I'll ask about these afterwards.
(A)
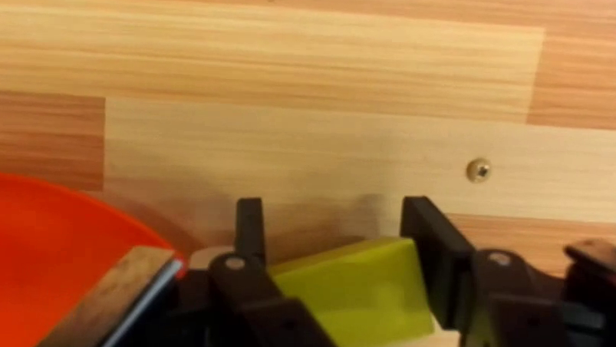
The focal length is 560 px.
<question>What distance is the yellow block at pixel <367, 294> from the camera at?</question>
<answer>The yellow block at pixel <367, 294> sits about 16.1 centimeters away.</answer>
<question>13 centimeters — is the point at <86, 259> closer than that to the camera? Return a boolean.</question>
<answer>False</answer>
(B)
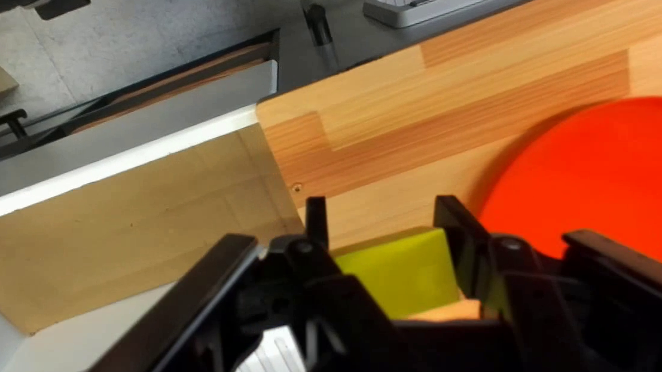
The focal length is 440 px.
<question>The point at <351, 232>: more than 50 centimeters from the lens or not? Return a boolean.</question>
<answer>False</answer>
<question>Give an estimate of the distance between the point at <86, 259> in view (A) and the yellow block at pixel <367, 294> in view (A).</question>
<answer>Looks like 8.9 centimeters.</answer>
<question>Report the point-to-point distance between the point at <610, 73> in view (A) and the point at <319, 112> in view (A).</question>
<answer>Roughly 9.3 centimeters.</answer>
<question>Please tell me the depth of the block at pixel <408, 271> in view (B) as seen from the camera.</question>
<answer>Around 14.9 centimeters.</answer>
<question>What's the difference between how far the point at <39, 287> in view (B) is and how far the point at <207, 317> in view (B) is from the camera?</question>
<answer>Estimated 32.7 centimeters.</answer>
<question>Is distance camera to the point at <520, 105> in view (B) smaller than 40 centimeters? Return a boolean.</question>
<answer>True</answer>
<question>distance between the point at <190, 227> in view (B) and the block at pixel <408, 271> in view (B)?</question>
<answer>I'd say 29.9 centimeters.</answer>
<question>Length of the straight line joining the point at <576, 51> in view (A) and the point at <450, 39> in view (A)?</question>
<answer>About 4.0 centimeters, straight-line.</answer>
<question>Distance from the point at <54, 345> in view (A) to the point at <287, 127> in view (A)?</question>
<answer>They're about 10.8 centimeters apart.</answer>
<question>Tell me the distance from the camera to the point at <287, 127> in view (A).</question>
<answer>Depth: 18.4 centimeters.</answer>
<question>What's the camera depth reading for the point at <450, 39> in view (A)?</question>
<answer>It's about 18.4 centimeters away.</answer>
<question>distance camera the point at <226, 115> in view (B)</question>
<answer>Estimated at 28.2 centimeters.</answer>
